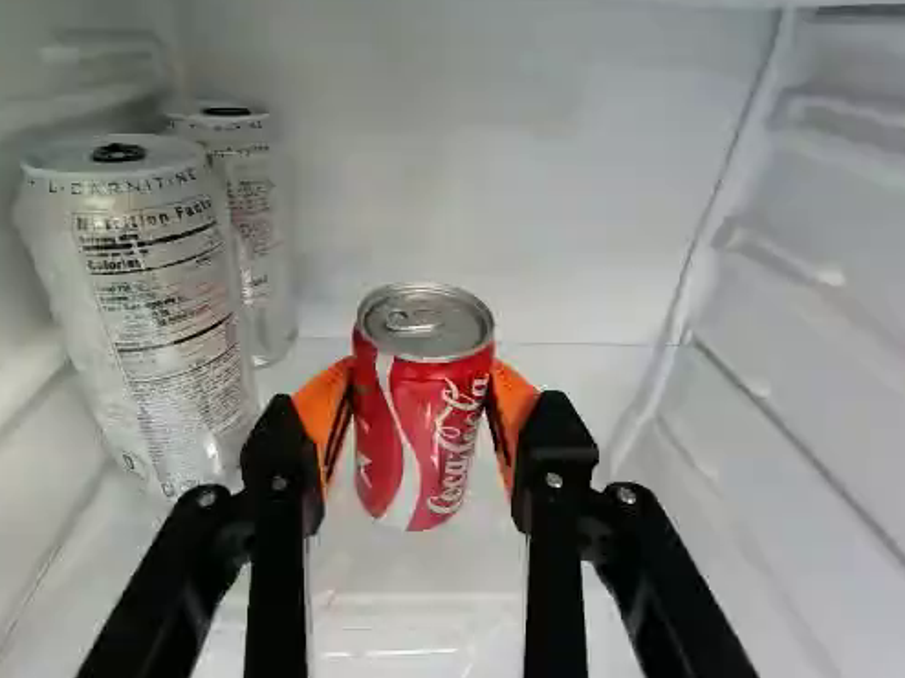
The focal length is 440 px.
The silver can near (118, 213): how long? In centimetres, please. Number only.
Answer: 15.3
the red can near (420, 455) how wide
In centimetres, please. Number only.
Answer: 5.0
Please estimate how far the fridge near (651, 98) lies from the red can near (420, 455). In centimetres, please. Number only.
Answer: 27.0
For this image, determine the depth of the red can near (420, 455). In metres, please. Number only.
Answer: 0.177
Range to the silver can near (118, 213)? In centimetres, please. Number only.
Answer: 13.5
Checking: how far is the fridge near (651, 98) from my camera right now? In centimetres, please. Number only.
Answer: 28.5
